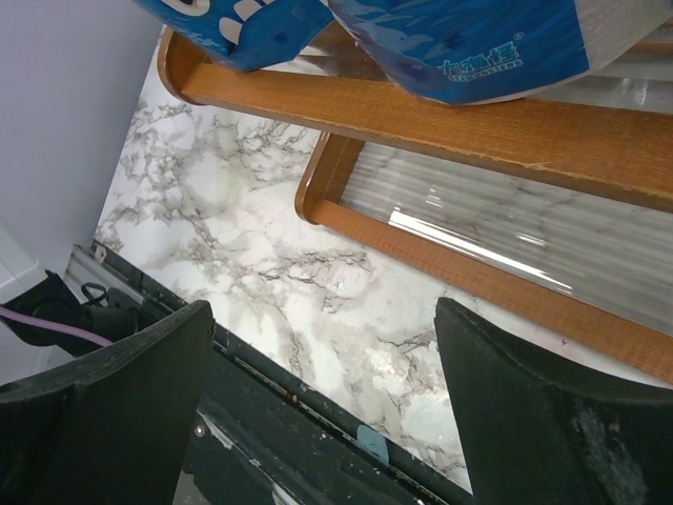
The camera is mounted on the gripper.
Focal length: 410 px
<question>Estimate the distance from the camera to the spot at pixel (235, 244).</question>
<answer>approximately 437 mm</answer>
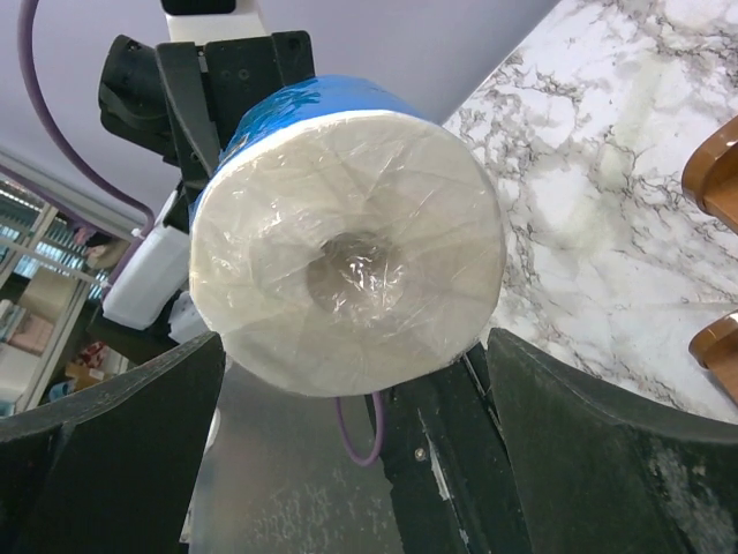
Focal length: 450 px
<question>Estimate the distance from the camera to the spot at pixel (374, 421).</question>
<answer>approximately 488 mm</answer>
